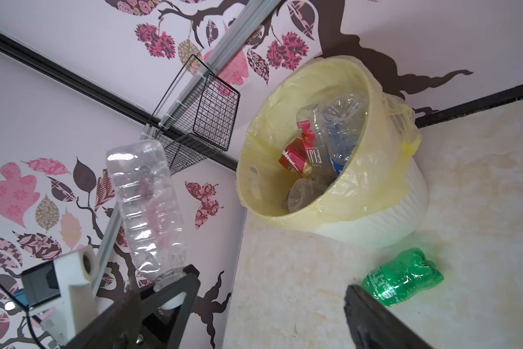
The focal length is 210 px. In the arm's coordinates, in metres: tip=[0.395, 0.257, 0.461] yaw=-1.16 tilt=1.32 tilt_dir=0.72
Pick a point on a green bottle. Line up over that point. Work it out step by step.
Green bottle: pixel (408, 275)
Where the gripper would land: (472, 345)
Error right in the picture ≈ -0.024 m
Error up in the picture ≈ 0.089 m
Picture right, in the arm's axes = (cos(yaw), sin(yaw)) = (cos(-1.16), sin(-1.16)) = (0.399, -0.917)
Picture up, in the arm's axes = (-sin(yaw), cos(yaw)) = (0.917, 0.399)
Move = error right × picture right + error up × picture up = -0.024 × (0.399, -0.917) + 0.089 × (0.917, 0.399) = (0.072, 0.058) m
Target = tip + move = (0.395, 0.257) + (0.072, 0.058) = (0.467, 0.315) m
Length of the move = √(0.072² + 0.058²) = 0.092 m
Lined up before moving (within 0.02 m)? 0.092 ≥ 0.02, so no
